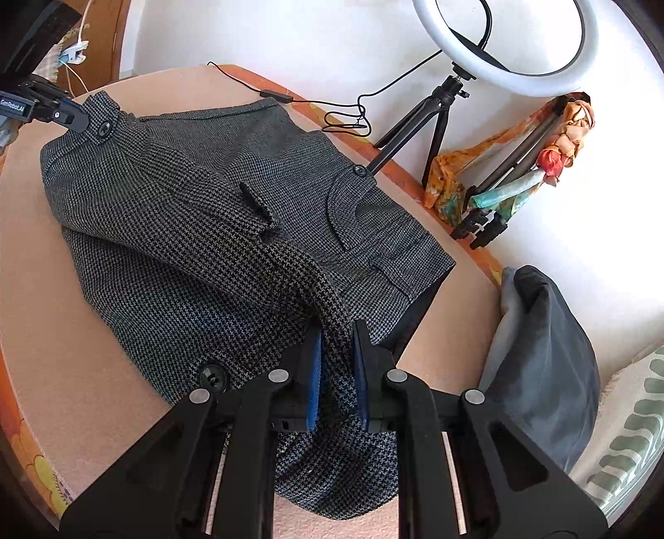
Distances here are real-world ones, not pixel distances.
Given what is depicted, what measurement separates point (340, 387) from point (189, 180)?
133 millimetres

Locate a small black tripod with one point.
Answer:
[436, 120]

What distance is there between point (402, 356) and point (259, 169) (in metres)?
0.216

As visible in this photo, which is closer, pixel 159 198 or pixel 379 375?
pixel 379 375

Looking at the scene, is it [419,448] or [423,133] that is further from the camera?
[423,133]

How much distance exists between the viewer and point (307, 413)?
0.062m

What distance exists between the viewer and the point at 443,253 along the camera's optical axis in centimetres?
28.7

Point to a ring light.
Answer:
[506,45]

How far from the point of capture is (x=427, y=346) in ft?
0.760

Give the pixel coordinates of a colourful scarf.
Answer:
(547, 157)

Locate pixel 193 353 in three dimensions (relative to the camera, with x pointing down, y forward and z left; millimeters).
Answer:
(44, 109, 69)

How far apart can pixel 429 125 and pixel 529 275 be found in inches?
11.78

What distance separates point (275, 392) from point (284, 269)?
0.193ft

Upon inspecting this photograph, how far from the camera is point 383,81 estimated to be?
382 mm

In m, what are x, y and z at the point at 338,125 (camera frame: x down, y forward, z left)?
(-0.264, 0.434, -0.012)

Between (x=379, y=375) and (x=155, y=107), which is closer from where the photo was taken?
(x=379, y=375)

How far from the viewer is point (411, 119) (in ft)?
0.984

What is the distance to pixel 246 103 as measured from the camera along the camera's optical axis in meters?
0.377

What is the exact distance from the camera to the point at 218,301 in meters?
0.110

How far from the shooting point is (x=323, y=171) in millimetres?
278
